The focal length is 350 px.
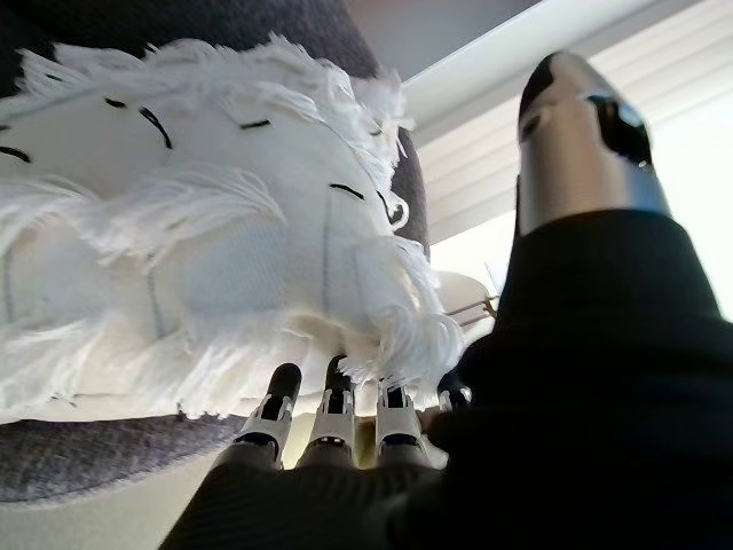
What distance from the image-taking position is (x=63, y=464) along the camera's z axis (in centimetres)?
26.3

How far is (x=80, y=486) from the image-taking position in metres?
0.270

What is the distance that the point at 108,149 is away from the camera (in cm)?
16.4

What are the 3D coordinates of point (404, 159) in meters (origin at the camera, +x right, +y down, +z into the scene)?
(0.070, -0.209, 0.607)

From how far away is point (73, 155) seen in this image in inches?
6.38

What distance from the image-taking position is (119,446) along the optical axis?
28.1 centimetres

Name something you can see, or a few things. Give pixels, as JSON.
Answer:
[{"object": "fringe", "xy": [204, 207]}]

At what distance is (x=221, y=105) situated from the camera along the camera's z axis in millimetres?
188

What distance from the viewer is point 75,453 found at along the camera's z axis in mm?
266

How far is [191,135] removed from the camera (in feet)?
0.566
